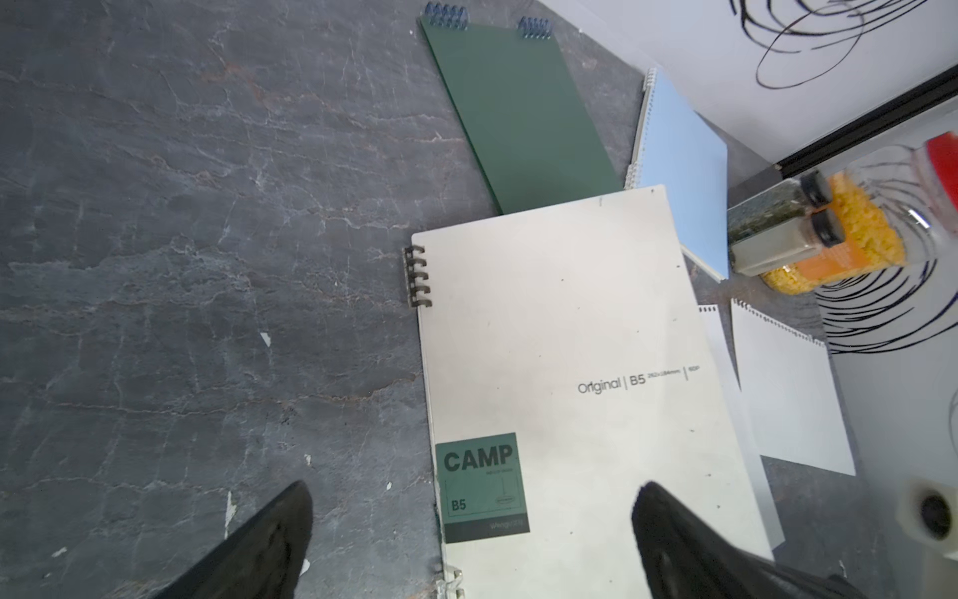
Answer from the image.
Prompt: Taking the green cover @ (x=530, y=130) as the reference, is the cream notebook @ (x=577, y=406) closer or farther from the camera's point of view?
Response: closer

Prompt: Which direction on screen, down or up, brings the green cover @ (x=530, y=130) to the cream notebook?
Response: down

Prompt: If the cream notebook moves right, does it get farther from the gripper?
Response: yes

